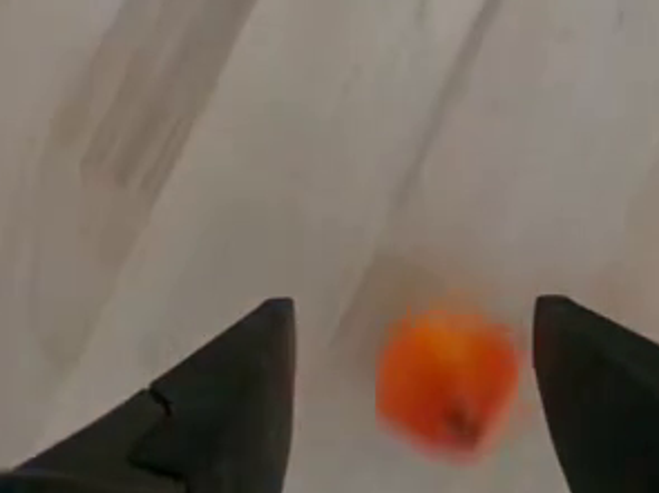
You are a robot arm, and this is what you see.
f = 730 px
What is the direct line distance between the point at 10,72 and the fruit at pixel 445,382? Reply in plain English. It comes to 4.3 inches.
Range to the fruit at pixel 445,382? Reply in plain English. It's roughly 5.4 inches from the lens.
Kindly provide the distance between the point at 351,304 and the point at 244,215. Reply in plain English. Somewhere around 1.2 inches.
